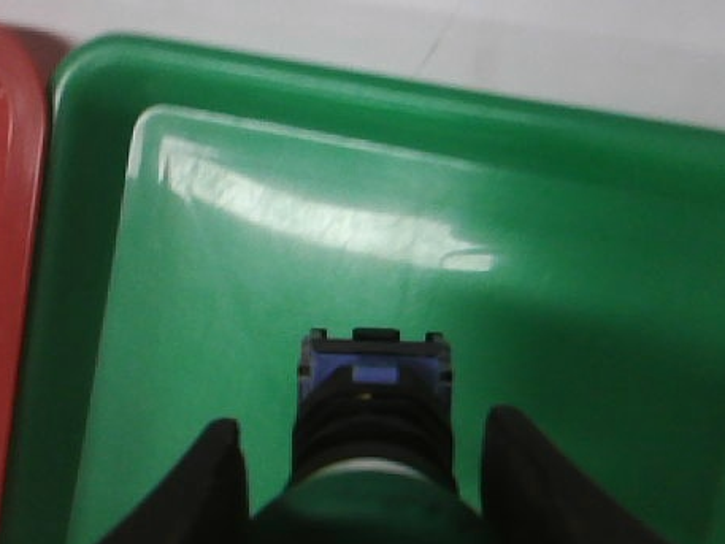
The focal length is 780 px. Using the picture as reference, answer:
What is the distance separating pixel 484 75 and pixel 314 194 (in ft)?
0.219

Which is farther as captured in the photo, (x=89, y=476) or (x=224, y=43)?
(x=89, y=476)

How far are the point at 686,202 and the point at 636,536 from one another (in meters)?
0.179

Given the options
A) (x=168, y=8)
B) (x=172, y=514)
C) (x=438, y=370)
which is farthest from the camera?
(x=168, y=8)

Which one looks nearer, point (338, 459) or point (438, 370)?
point (338, 459)

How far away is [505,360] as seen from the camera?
0.254 meters

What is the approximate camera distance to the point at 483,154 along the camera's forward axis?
0.802ft

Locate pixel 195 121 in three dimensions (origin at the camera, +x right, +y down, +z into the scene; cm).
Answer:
(-5.7, -5.1, 26.5)

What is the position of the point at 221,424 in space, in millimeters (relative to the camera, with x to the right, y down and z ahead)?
(-20, 22, 112)

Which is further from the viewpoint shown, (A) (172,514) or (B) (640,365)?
(B) (640,365)

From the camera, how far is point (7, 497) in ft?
0.851

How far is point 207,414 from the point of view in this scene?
10.74 inches

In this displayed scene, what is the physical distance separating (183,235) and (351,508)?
19.5 centimetres

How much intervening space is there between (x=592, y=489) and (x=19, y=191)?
0.690ft

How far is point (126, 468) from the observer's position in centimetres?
28.0

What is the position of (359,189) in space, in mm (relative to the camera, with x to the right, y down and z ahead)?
(-1, -27, 258)

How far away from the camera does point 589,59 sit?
0.238 metres

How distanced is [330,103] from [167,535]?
173mm

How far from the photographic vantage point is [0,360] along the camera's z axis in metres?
0.253

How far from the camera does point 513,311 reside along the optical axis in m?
0.253

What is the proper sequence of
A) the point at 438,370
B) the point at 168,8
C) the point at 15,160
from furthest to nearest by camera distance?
1. the point at 168,8
2. the point at 15,160
3. the point at 438,370

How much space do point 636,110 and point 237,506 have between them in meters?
0.184

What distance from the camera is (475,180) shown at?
0.251 meters
